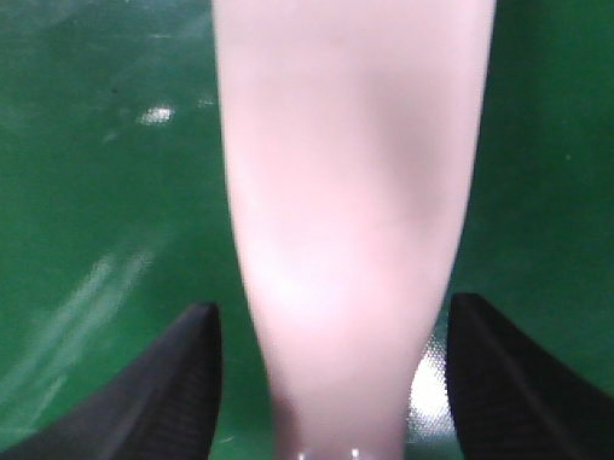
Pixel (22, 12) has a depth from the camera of 13.3cm.
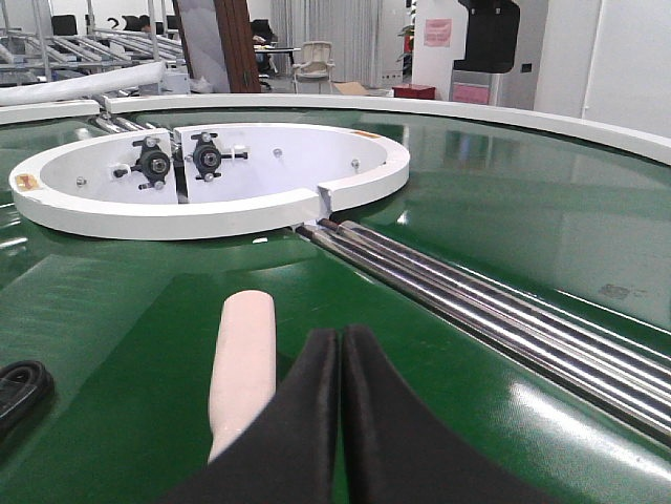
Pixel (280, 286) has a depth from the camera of 52.3cm.
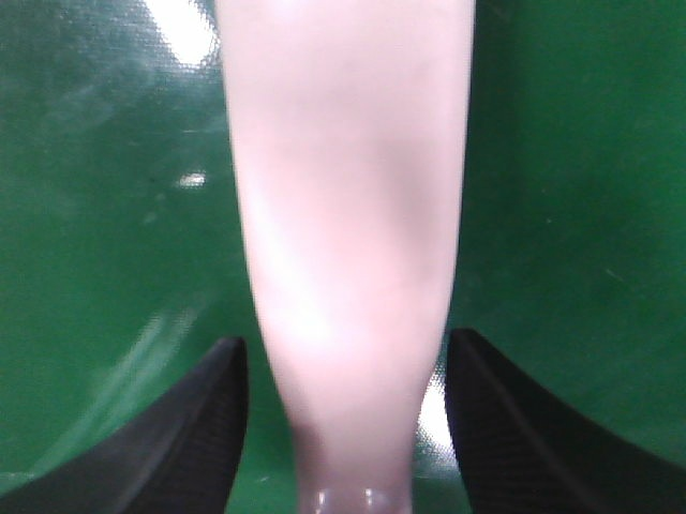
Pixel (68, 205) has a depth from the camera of 14.6cm.
